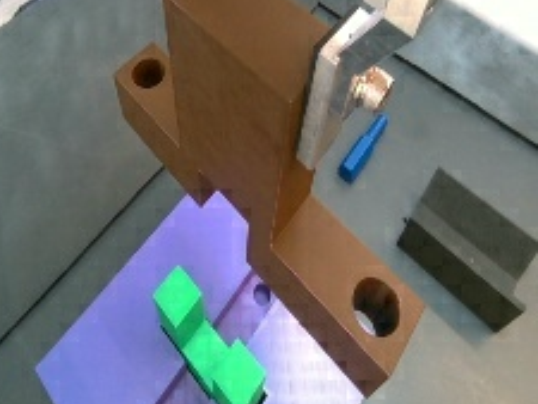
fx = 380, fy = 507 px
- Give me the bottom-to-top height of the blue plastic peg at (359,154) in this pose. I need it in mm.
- 19 mm
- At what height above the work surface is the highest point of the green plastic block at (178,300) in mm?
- 108 mm
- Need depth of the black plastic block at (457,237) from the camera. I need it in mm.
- 444 mm
